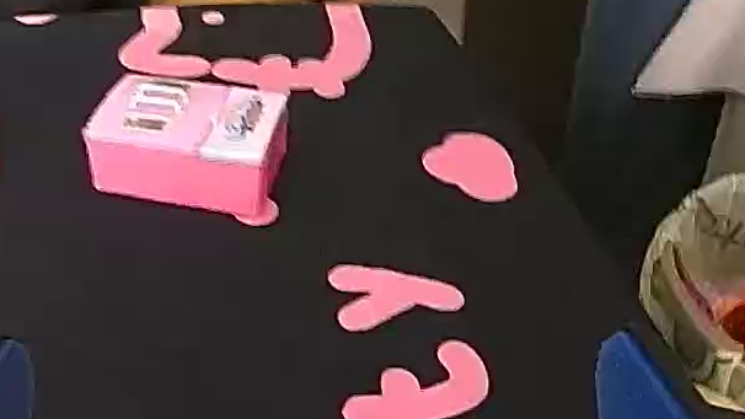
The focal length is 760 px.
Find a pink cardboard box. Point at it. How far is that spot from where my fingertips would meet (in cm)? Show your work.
Where the fingertips would meet: pixel (310, 338), depth: about 13.1 cm
Pink cardboard box: pixel (205, 146), depth: about 42.6 cm
Forward = object depth - fingertip depth = 42.6 - 13.1 = 29.5 cm
Right of the fingertips: about -6.0 cm
Down from the fingertips: about -3.2 cm
Straight-line distance = sqrt(forward^2 + right^2 + down^2) = sqrt(29.5^2 + (-6.0)^2 + (-3.2)^2) = 30.3 cm
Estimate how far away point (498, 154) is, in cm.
51.5
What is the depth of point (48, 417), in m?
0.32
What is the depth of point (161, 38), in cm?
63.2
